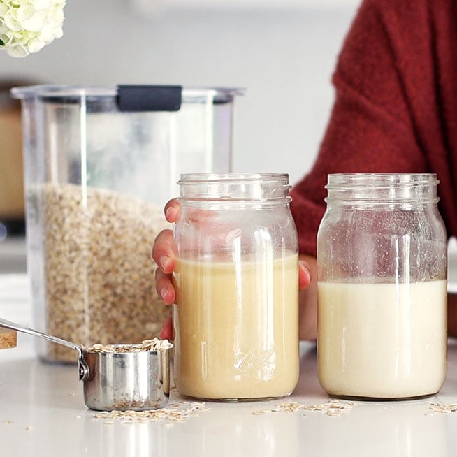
Let me know the depth of the container lid seen at (128, 95).
Options: 127 centimeters | 65 centimeters
=> 127 centimeters
Distance of the plastic oat dispenser seen at (110, 198) relative to the spot at (158, 144)?
Options: 7 centimeters | 3 centimeters | 14 centimeters | 28 centimeters
=> 7 centimeters
the depth at the spot at (346, 157)?
Options: 567 centimeters | 283 centimeters | 71 centimeters | 142 centimeters
=> 142 centimeters
